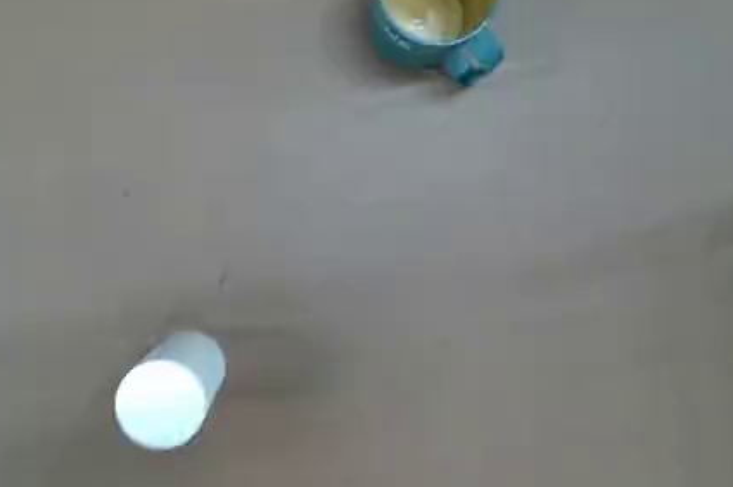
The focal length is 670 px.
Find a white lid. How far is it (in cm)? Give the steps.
Location: (161, 404)
Edge pixels: (127, 373), (191, 436)
Span in the image = sqrt((191 - 127)^2 + (436 - 373)^2) = 90 px
Physical span ≈ 5.7 cm
Distance = focal length * physical span / span in the image = 670 * 5.7 / 90 = 42.4 cm
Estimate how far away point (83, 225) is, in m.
0.53
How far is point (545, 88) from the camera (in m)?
0.52
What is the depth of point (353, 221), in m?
0.53
